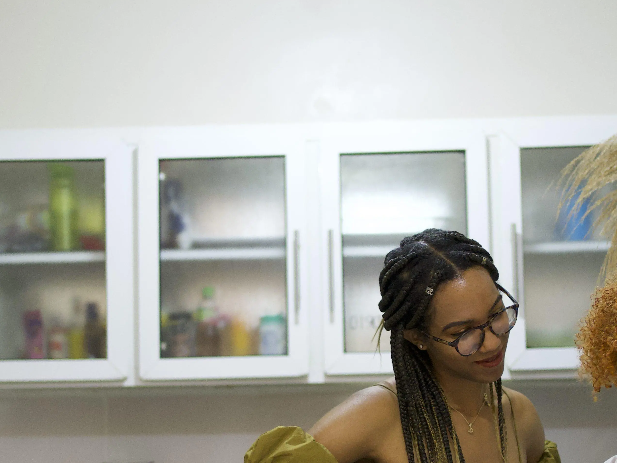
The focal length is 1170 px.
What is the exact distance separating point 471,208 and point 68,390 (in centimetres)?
115

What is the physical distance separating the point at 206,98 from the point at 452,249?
1732mm

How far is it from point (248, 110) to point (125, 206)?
21.0 inches

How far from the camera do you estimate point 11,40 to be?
3.41 meters

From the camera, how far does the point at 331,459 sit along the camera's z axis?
169 centimetres

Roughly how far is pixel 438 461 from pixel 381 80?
1.82 meters

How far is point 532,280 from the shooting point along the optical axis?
2988 mm

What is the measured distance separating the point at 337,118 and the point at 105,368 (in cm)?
98

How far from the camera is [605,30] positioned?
11.1 ft

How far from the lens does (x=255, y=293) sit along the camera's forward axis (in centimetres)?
300

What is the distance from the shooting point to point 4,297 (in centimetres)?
301

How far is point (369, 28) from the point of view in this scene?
341cm

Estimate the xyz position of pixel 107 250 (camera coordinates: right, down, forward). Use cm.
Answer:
(-51, 5, 300)

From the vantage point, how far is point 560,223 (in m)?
3.01

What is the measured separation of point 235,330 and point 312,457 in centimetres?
130

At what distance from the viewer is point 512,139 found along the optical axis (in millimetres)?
3019

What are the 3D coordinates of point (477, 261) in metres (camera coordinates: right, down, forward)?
(0.25, 0.05, 1.74)

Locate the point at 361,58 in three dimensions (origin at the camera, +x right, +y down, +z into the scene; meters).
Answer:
(0.15, -0.49, 3.39)
